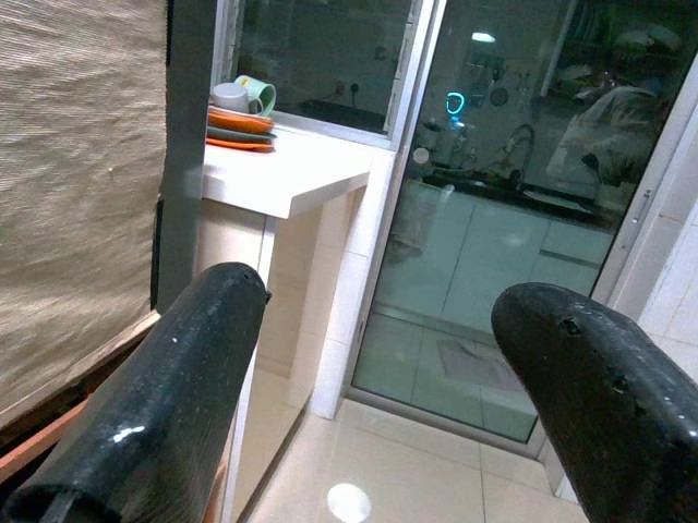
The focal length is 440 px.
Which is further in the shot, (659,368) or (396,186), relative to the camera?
(396,186)

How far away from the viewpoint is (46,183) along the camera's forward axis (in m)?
0.296

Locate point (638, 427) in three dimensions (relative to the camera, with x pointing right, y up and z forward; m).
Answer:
(0.041, -0.024, 0.060)

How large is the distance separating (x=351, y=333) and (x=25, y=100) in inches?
36.41

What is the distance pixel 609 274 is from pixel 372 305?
0.608 m

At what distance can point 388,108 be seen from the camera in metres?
1.046

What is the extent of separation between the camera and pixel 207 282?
85 mm

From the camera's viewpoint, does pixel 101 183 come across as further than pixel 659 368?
Yes

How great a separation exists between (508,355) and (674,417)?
0.131 ft

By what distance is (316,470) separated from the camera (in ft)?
3.484

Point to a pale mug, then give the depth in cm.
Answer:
[231,98], 89.9 cm

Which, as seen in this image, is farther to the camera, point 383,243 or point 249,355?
point 383,243

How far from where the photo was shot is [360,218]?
41.86 inches

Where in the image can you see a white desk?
(289, 180)

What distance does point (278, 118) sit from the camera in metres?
1.071

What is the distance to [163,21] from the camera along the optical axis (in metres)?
0.366

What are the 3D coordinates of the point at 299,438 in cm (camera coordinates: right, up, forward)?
(-12.5, -47.4, 114.4)

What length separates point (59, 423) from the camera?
0.352 m

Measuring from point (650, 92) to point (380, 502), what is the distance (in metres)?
1.214

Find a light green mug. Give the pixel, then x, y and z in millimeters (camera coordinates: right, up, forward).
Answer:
(260, 90), at (-188, 363, 938)
